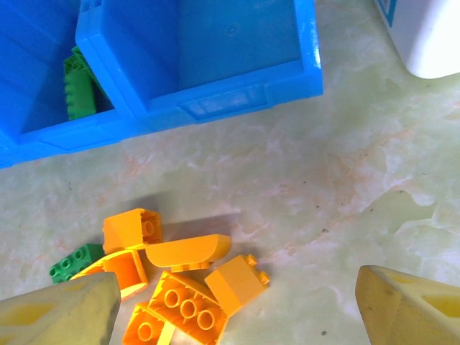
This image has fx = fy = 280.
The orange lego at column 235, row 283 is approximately 3 cm in width.
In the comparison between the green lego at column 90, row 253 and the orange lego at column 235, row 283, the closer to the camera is the orange lego.
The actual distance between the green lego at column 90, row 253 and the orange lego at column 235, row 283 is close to 15 cm.
